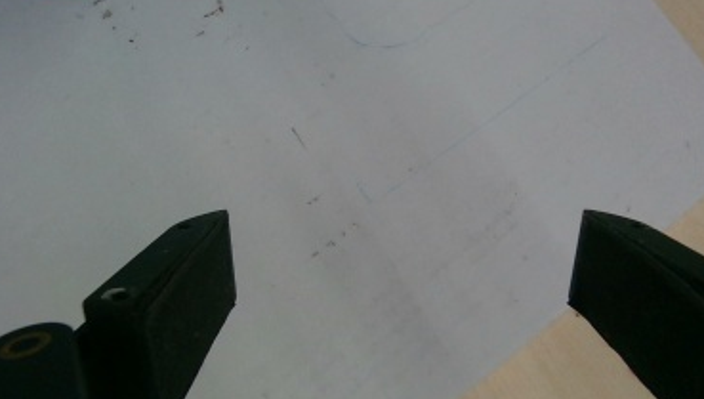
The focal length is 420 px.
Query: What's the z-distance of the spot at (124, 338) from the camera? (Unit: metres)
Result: 0.063m
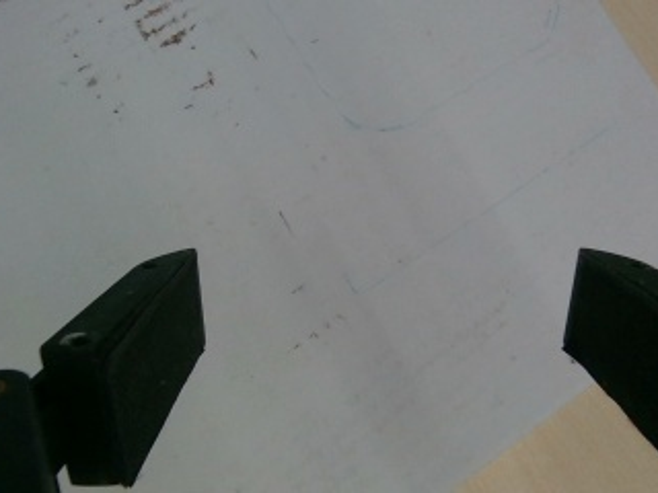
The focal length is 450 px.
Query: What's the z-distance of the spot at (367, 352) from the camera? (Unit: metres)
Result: 0.256m
